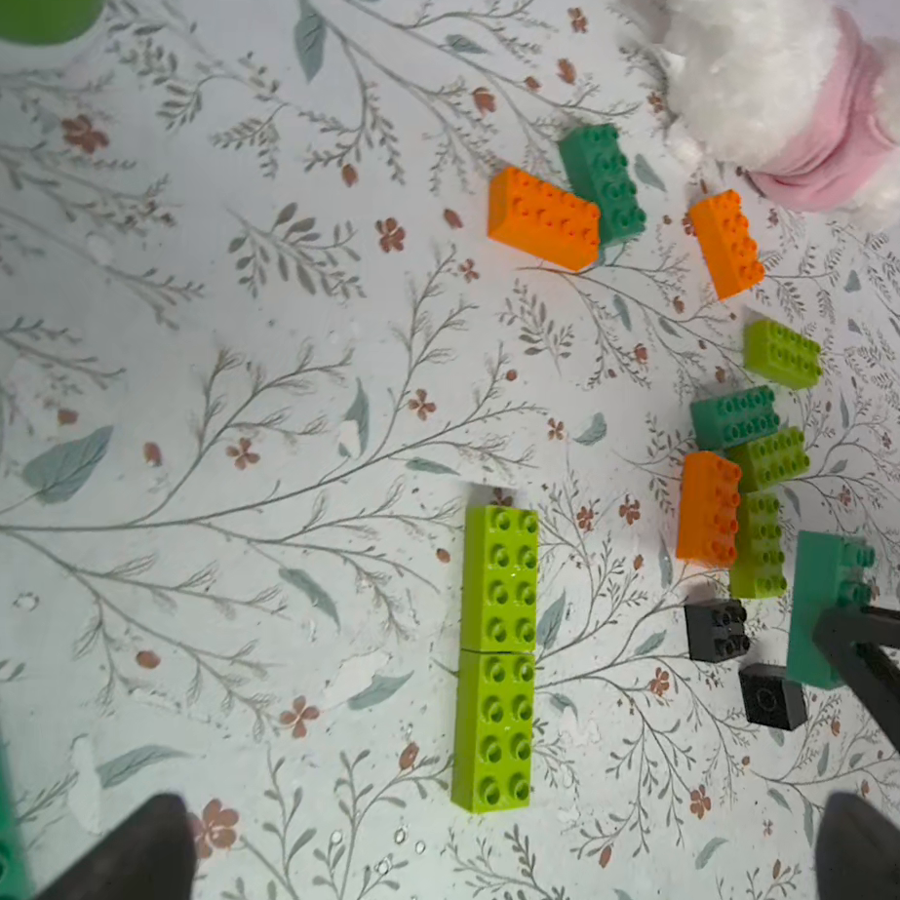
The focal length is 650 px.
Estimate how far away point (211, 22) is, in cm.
28.6
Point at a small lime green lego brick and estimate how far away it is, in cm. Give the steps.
Location: (504, 531)
Edge pixels: (464, 578), (536, 580)
Apparent size = √((536 − 464)² + (580 − 578)²) = 72 px
True size ≈ 3.5 cm
Distance = focal length × true size / apparent size = 650 × 3.5 / 72 = 31.6 cm
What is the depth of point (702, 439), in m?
0.429
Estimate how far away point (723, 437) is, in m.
0.419
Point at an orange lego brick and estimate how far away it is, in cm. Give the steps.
Location: (543, 219)
Edge pixels: (489, 197), (599, 244)
Apparent size = √((599 − 489)² + (244 − 197)²) = 120 px
True size ≈ 6.6 cm
Distance = focal length × true size / apparent size = 650 × 6.6 / 120 = 35.8 cm
